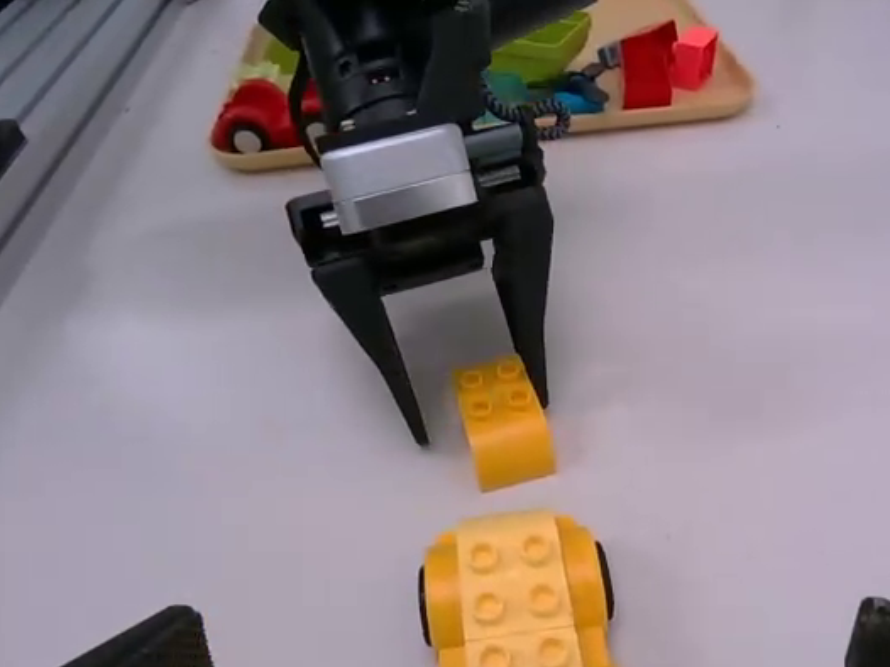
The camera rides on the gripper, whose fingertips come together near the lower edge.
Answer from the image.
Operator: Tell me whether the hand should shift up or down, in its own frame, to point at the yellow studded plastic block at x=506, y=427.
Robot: down
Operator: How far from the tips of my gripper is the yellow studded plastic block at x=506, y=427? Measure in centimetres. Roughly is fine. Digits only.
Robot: 17
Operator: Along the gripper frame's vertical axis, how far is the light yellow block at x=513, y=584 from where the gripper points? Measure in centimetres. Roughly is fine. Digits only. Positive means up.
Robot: -6
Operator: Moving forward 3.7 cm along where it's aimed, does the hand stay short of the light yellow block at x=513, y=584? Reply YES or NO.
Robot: YES.
